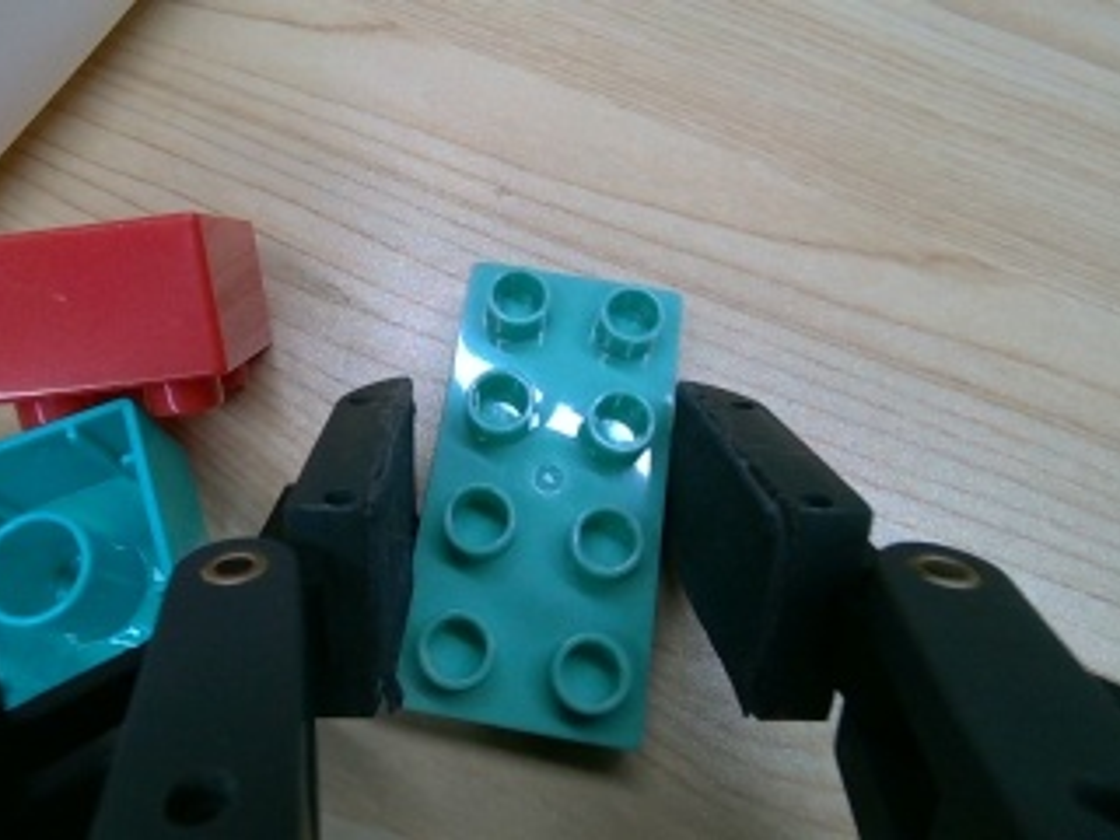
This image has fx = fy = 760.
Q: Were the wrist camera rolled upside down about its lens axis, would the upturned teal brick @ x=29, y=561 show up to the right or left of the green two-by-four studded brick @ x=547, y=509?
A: Right
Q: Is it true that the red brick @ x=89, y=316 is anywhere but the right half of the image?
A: Yes
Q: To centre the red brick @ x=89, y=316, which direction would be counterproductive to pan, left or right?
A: Right
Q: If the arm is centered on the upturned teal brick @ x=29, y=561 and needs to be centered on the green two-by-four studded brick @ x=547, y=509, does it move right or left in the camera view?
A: Right
